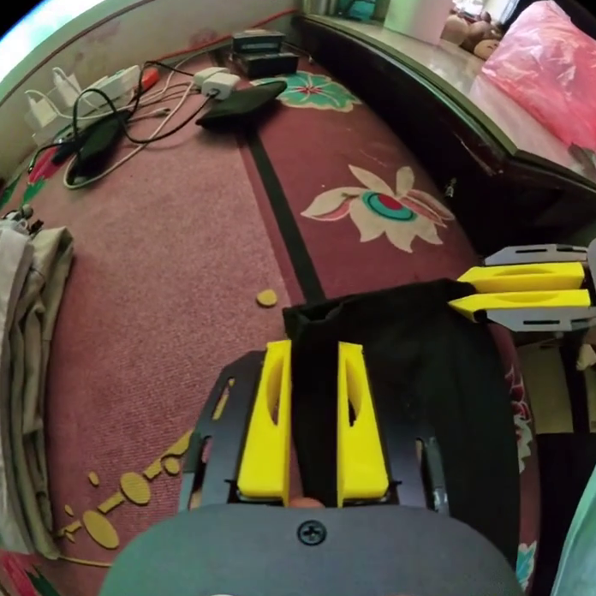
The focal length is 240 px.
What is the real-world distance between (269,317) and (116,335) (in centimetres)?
13.9

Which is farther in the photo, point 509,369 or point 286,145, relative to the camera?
point 286,145

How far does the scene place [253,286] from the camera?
197mm

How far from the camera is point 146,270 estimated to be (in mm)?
200

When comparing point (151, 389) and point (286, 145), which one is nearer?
point (151, 389)

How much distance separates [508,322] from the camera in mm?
135

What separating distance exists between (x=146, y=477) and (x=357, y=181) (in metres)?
0.344

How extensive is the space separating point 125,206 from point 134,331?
0.148 m

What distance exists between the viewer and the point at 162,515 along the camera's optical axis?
12.6 centimetres

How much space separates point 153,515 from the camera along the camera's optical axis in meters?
0.128

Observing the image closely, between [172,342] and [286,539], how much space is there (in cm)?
17.6

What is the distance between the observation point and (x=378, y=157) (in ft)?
0.864

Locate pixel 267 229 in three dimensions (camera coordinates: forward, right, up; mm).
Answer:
(216, -27, 63)

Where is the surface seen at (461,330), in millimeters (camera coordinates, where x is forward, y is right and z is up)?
(192, 152, -25)

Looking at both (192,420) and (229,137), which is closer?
(192,420)

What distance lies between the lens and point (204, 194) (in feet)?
0.754

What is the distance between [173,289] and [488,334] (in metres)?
0.298

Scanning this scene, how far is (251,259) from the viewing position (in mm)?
206

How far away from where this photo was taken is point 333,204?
9.03 inches

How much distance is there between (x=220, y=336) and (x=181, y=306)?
4.3 centimetres

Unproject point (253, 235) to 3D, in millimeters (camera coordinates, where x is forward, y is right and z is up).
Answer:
(214, -39, 57)
